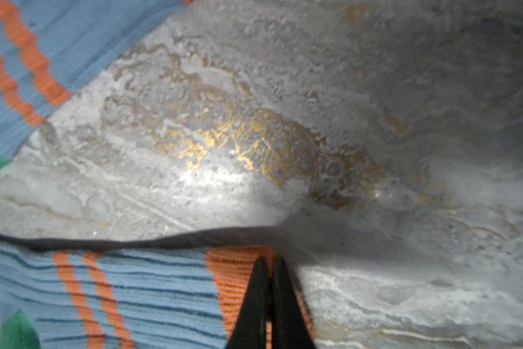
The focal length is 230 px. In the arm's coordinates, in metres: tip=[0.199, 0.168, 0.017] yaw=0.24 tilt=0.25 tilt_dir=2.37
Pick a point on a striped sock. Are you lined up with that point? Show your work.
Striped sock: at (126, 297)
Spot straight below the gripper: (278, 254)
Offset right in the image ~ -0.082 m
Offset up in the image ~ -0.032 m
Image right, in the arm's axes = (cos(yaw), sin(yaw)) = (cos(0.24), sin(0.24)) = (0.971, 0.238)
Image up, in the arm's axes = (-sin(yaw), cos(yaw)) = (-0.238, 0.971)
Move = offset right * image right + offset up * image up = -0.082 * (0.971, 0.238) + (-0.032) * (-0.238, 0.971) = (-0.072, -0.051) m
Target = tip + move = (0.199, 0.168) + (-0.072, -0.051) = (0.127, 0.117) m
Length of the move = sqrt((-0.072)**2 + (-0.051)**2) = 0.088 m
Lined up (within 0.02 m)? 0.088 >= 0.02, so no
